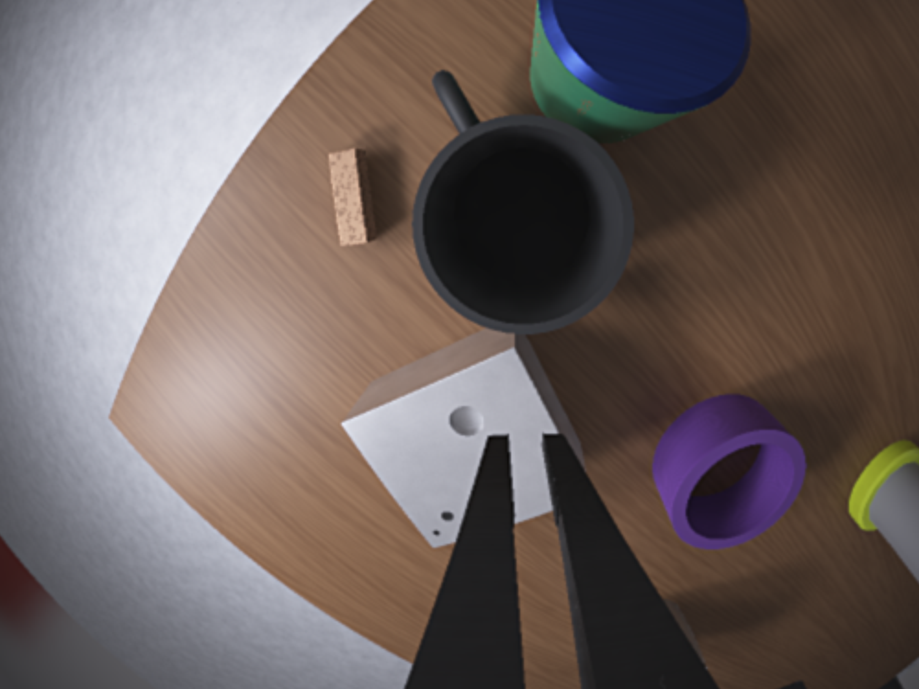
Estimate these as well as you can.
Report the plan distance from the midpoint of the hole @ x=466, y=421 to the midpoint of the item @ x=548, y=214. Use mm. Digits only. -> 99
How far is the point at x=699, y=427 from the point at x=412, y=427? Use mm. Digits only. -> 168
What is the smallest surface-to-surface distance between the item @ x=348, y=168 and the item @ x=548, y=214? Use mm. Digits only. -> 41
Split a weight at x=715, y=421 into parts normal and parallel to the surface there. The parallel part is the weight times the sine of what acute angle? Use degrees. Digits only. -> 90
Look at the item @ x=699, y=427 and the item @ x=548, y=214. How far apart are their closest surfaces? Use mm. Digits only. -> 120
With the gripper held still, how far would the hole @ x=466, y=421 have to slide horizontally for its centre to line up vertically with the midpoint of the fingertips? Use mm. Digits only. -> 37
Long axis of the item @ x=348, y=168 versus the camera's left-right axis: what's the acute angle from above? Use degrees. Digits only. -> 82
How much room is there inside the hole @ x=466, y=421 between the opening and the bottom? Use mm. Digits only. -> 6
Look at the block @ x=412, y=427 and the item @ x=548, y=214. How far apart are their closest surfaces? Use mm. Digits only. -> 14
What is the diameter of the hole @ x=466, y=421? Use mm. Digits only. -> 17
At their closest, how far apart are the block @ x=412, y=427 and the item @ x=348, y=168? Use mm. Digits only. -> 75
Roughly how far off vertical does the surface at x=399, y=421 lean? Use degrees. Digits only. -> 90
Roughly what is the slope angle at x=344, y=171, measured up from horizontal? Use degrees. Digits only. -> 0
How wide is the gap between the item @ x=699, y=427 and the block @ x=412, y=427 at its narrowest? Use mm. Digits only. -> 53
